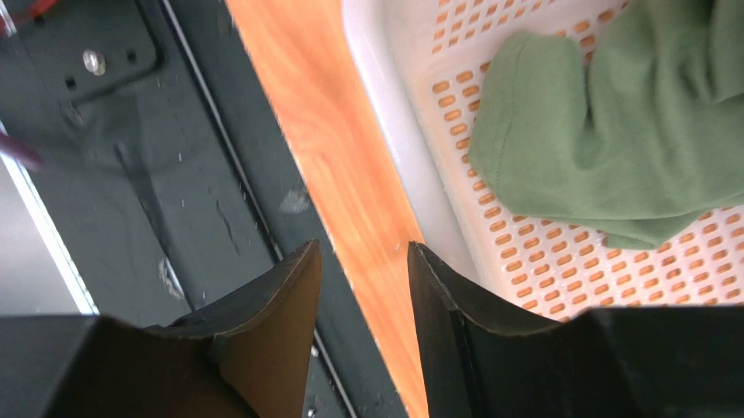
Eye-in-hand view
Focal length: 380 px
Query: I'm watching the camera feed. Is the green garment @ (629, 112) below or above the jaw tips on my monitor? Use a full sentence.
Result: The green garment @ (629, 112) appears above the jaw tips in the 2D image.
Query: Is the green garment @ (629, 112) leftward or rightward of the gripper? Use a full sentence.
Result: For alignment with the green garment @ (629, 112), the direction of travel is right.
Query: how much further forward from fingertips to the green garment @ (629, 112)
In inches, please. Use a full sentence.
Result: Looking down the gripper's axis, the fingertips are behind the green garment @ (629, 112) by 3.3 inches.
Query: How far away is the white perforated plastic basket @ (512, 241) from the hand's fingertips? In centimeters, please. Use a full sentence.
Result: The white perforated plastic basket @ (512, 241) lies roughly 13.1 centimeters from the fingertips.
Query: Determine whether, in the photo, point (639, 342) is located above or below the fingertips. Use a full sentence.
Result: Point (639, 342) appears below the fingertips in the photo.
